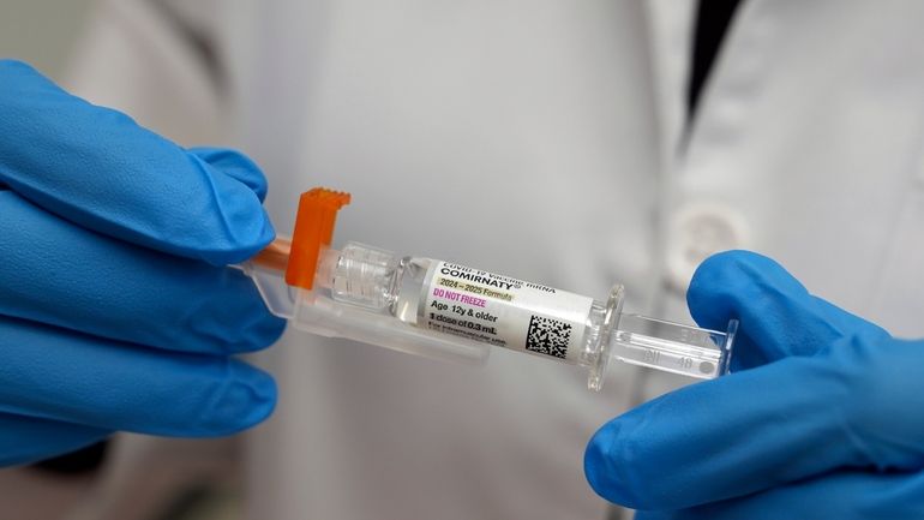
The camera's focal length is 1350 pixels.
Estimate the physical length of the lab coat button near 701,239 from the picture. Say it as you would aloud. Two centimetres.
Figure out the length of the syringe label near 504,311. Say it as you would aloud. Three centimetres.
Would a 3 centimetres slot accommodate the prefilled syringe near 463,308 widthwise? Yes.
